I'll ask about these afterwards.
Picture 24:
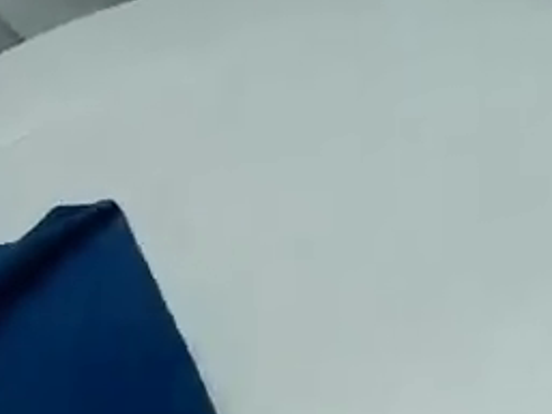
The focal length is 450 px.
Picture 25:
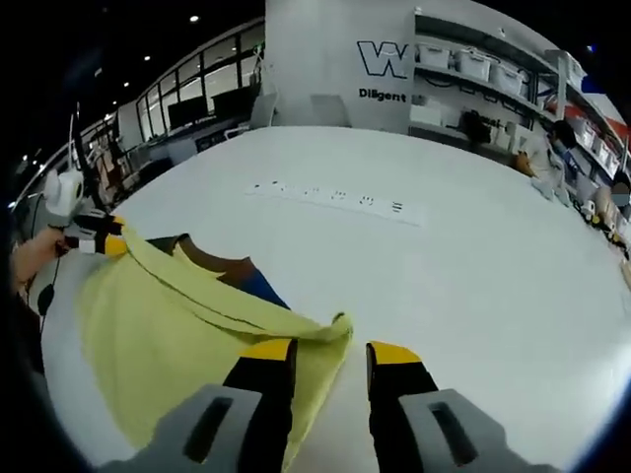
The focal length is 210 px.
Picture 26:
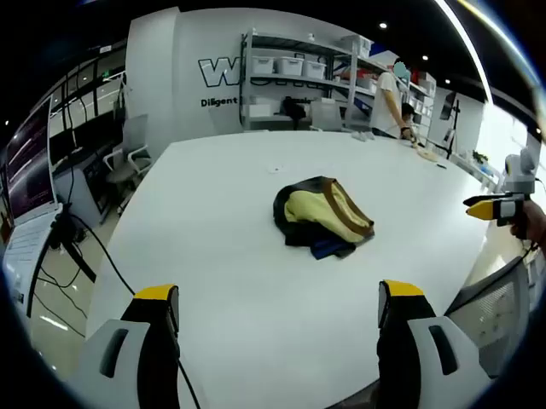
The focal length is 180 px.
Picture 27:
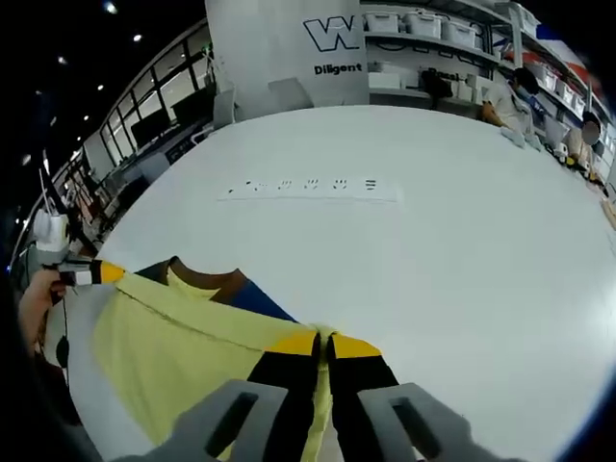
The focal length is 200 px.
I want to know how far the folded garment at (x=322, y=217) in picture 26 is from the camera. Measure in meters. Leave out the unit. 0.301
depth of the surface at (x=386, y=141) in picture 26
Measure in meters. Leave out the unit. 1.251
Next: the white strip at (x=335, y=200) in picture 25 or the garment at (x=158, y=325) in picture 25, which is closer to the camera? garment
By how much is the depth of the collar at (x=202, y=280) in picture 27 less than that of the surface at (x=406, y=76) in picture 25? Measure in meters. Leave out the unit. 1.362
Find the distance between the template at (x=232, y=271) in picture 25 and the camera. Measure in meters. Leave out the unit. 0.183
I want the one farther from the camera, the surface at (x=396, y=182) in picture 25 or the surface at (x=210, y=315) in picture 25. surface at (x=396, y=182) in picture 25
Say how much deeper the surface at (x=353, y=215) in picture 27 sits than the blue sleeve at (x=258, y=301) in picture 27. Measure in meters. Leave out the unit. 0.061
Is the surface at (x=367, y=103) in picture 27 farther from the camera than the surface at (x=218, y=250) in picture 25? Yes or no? Yes
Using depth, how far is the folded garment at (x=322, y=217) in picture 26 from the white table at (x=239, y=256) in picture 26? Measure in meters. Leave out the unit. 0.156
